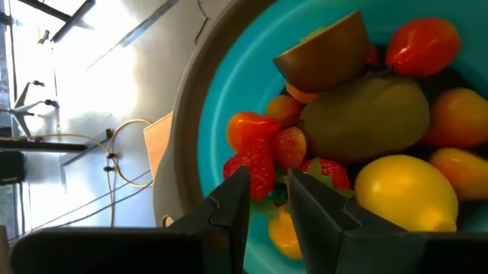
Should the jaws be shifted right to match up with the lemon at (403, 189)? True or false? true
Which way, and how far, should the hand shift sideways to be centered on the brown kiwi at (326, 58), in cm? right: 3.0 centimeters
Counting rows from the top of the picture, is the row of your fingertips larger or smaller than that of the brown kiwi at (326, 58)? larger
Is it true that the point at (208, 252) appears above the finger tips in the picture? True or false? false
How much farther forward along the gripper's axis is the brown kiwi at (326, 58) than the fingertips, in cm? approx. 3.2 centimeters
